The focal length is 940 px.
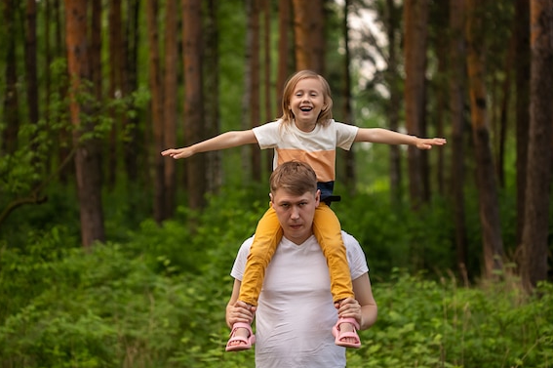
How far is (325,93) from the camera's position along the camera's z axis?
4.93m

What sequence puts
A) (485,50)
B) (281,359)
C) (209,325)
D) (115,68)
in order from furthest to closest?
(115,68), (485,50), (209,325), (281,359)

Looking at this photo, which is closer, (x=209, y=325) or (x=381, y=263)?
(x=209, y=325)

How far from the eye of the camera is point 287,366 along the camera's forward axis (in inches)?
171

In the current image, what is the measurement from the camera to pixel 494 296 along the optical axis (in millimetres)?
11233

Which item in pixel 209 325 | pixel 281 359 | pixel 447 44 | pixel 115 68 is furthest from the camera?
pixel 115 68

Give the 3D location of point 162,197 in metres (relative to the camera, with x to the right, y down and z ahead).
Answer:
(-2.79, 0.33, 22.98)

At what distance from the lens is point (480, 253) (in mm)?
18818

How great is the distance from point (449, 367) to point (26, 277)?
481 centimetres

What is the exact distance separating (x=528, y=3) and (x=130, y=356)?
30.0 feet

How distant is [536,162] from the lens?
11766mm

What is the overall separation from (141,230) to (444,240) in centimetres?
630

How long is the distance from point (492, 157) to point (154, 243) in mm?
6259

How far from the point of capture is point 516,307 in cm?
1008

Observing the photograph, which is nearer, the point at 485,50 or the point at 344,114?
the point at 485,50

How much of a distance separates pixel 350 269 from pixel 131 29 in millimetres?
31021

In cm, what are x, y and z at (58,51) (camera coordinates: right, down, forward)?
(-685, -416, 2944)

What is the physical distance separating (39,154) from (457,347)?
15.5 feet

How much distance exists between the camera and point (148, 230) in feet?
60.4

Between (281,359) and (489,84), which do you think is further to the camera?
(489,84)

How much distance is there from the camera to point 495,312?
31.5ft

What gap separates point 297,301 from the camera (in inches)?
172

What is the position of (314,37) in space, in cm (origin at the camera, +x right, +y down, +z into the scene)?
(73, -282, 1810)
